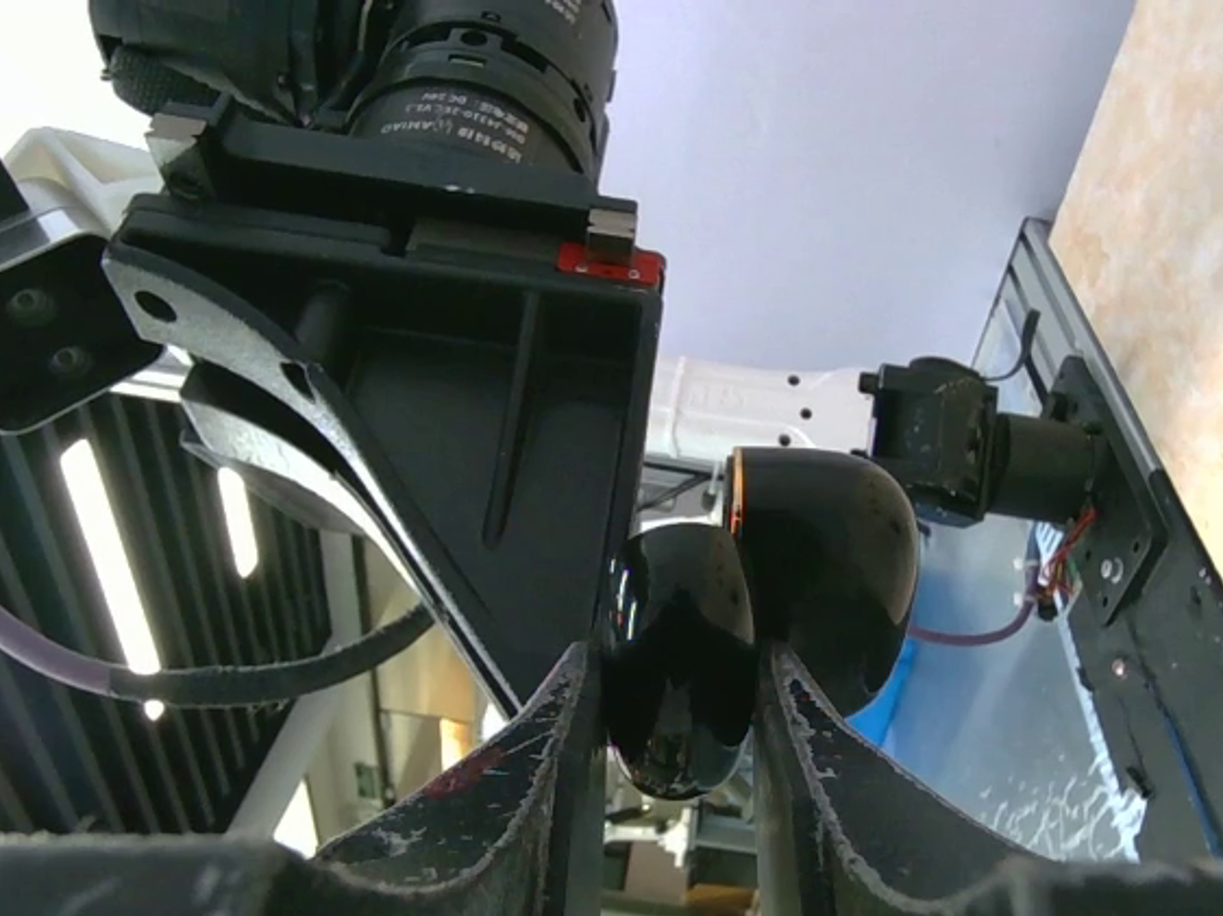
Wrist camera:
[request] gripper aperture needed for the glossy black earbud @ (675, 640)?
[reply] 21 millimetres
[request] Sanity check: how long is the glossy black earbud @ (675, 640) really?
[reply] 38 millimetres
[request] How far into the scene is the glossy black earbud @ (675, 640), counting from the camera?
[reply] 124 millimetres
